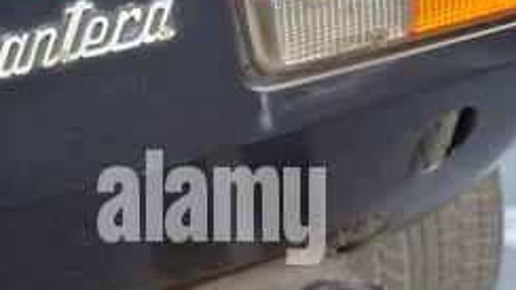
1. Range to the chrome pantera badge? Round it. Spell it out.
ninety-eight centimetres
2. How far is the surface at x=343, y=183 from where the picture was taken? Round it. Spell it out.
one hundred fifteen centimetres
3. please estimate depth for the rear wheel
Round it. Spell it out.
one hundred forty-nine centimetres
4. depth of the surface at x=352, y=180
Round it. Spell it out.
one hundred fifteen centimetres
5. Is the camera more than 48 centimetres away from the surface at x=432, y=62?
yes
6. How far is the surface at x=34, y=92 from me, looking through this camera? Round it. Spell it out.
ninety-nine centimetres
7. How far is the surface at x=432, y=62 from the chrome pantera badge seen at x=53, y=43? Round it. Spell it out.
twenty-nine centimetres
